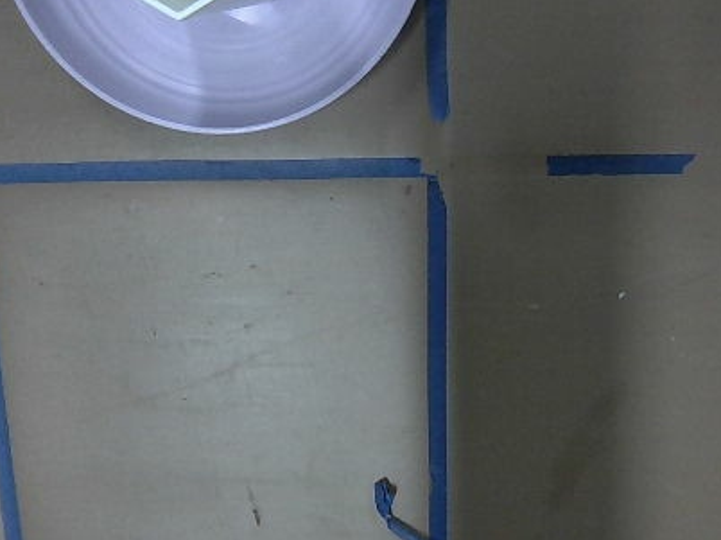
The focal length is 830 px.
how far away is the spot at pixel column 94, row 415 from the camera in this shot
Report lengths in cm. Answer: 46.5 cm
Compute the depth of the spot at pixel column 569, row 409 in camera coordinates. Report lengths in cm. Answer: 44.4 cm
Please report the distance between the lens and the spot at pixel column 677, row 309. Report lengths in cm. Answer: 42.6 cm
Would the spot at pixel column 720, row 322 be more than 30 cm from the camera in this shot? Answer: yes
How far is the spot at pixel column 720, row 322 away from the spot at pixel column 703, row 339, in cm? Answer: 1.3 cm
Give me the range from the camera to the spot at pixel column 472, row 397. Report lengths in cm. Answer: 44.6 cm
